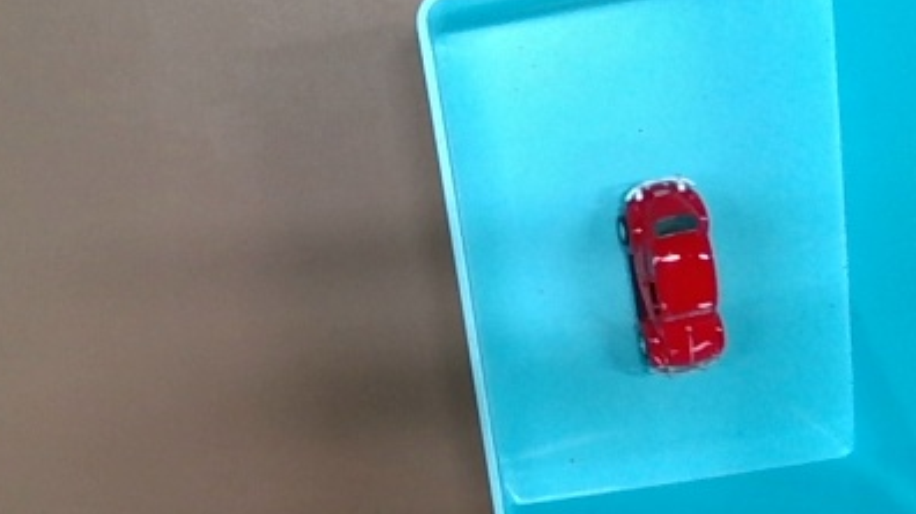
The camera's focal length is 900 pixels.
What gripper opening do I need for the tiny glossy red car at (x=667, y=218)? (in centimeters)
4.4 cm.
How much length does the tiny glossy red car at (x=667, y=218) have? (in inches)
4.2 in.
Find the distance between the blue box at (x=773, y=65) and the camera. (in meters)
0.499 m.
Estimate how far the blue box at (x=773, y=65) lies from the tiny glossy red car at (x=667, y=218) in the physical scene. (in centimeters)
10.7 cm.
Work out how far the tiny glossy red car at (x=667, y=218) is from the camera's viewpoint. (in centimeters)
49.3 cm.
